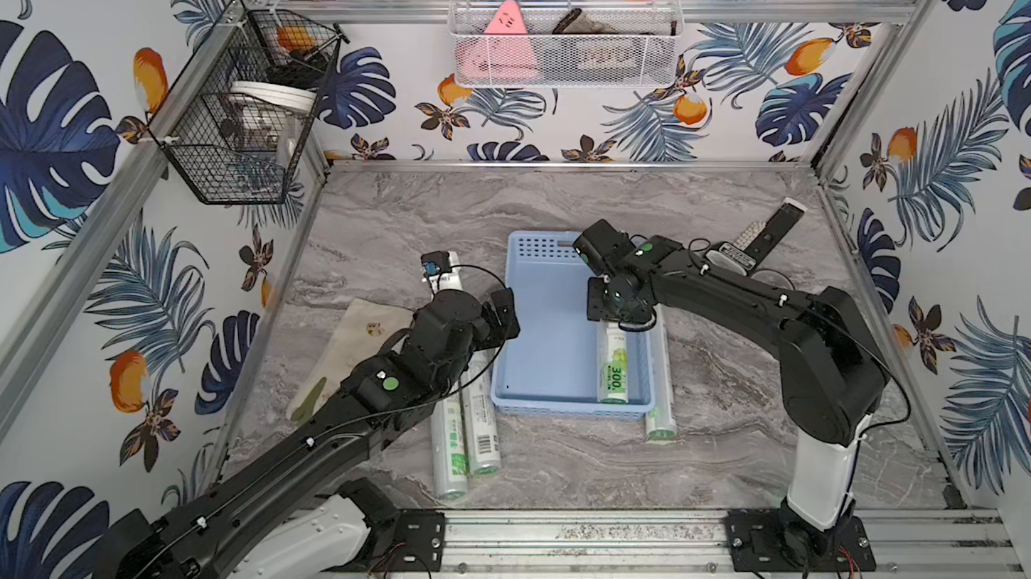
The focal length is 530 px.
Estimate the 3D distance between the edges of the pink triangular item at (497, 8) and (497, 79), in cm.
11.6
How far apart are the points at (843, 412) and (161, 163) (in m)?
0.86
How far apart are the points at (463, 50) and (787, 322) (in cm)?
70.2
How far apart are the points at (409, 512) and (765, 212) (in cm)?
89.0
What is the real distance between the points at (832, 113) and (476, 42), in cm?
79.1
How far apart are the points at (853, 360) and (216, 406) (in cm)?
95.9
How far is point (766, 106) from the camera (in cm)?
115.7
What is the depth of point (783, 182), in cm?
121.1
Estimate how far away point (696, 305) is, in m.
0.61
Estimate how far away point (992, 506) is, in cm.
79.4
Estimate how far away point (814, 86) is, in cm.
111.6
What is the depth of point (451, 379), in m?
0.61
